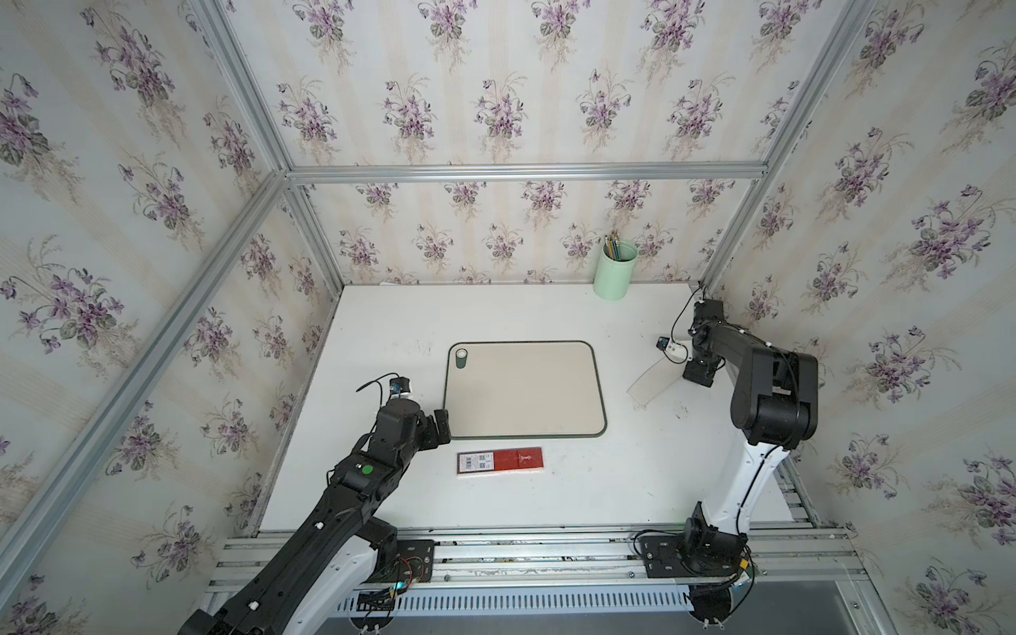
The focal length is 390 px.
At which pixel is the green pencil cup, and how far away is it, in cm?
(612, 280), 114.4 cm
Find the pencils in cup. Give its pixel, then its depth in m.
(611, 247), 1.110 m
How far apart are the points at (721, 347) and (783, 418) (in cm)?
19.9
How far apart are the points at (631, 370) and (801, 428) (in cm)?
49.1
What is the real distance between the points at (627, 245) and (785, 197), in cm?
39.1
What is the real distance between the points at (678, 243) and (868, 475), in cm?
70.4
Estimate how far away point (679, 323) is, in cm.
97.2
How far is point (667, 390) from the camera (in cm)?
99.4
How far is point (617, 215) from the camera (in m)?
1.104
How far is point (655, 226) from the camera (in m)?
1.132
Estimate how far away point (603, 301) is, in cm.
119.5
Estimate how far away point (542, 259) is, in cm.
120.6
